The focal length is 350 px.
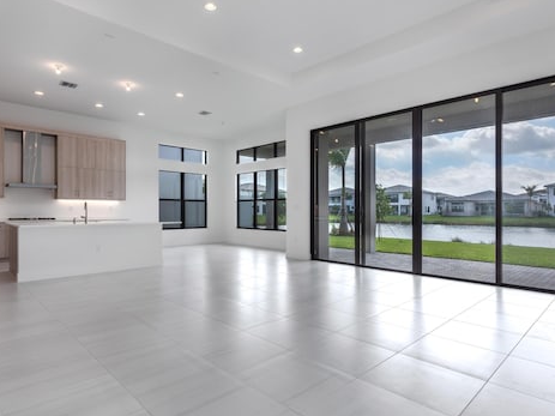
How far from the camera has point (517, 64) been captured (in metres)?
5.11

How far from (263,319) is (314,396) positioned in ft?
4.99

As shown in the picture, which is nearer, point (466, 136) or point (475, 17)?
point (475, 17)

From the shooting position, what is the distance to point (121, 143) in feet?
30.1

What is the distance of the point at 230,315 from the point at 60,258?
12.5 feet

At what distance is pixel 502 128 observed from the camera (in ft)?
17.4

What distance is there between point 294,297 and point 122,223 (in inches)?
155

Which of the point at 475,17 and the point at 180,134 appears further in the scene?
the point at 180,134

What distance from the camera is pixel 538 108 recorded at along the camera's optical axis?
16.8ft

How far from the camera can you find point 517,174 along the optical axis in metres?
5.22

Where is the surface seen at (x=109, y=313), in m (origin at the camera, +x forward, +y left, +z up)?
(3.75, 1.88, -1.18)

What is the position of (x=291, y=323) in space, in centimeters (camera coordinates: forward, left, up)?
(349, -14, -117)

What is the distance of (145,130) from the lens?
32.9 feet

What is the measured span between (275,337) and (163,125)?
27.3 feet

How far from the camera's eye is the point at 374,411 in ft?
6.48

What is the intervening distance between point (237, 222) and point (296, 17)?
767cm

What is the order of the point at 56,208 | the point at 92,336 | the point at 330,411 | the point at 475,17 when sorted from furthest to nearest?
the point at 56,208
the point at 475,17
the point at 92,336
the point at 330,411

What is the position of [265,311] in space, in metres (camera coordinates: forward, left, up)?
(3.90, 0.14, -1.17)

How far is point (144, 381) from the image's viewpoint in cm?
226

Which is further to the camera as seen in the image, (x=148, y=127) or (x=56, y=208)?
(x=148, y=127)

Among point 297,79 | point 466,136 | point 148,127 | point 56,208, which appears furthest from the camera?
point 148,127

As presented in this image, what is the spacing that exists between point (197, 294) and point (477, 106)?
17.0 ft

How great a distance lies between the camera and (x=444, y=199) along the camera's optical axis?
19.6ft
